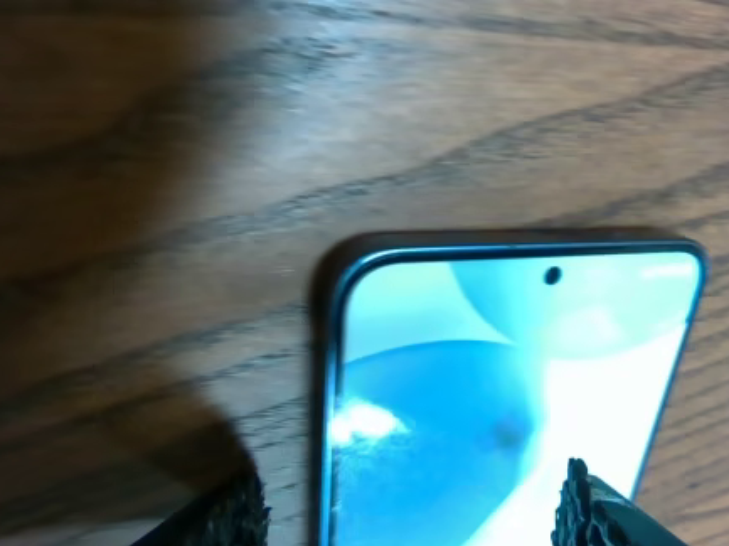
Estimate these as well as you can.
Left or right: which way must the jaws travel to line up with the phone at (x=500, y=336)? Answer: Right
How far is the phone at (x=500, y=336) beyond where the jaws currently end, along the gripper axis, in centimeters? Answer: 1.2 cm
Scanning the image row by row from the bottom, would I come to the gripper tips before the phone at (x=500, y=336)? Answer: Yes
